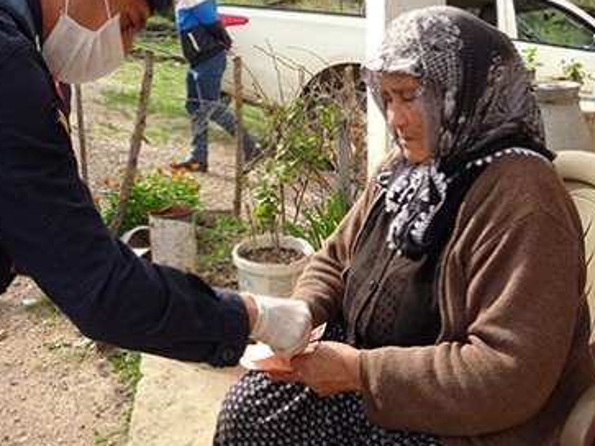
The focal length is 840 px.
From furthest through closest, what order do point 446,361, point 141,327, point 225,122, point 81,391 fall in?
1. point 225,122
2. point 81,391
3. point 446,361
4. point 141,327

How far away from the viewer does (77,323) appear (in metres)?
1.45

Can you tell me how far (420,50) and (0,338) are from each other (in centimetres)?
302

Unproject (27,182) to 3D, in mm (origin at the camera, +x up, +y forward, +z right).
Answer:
(63, 1324, -420)

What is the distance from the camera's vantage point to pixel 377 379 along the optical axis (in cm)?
188

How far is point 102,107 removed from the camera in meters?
9.62

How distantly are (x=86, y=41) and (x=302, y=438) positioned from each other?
1.05 m

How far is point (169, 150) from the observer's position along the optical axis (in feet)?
27.0

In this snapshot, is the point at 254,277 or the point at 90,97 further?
the point at 90,97

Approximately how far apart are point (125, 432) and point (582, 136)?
2.27 metres

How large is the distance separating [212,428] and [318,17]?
213 inches

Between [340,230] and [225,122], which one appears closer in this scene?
[340,230]

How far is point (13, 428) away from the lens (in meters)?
3.46

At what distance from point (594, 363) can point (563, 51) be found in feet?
18.4

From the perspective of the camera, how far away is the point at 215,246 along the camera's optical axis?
504 centimetres

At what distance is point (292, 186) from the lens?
433 centimetres

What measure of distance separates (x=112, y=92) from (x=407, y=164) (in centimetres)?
860

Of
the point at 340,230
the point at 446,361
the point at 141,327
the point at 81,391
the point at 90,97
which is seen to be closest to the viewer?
the point at 141,327

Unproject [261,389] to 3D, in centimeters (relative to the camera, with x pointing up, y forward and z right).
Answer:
(-42, 213, -9)

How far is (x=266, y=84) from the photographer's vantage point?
827 centimetres

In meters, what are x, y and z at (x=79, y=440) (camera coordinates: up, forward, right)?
(-0.85, 3.35, -0.85)

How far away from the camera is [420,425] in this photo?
185 centimetres
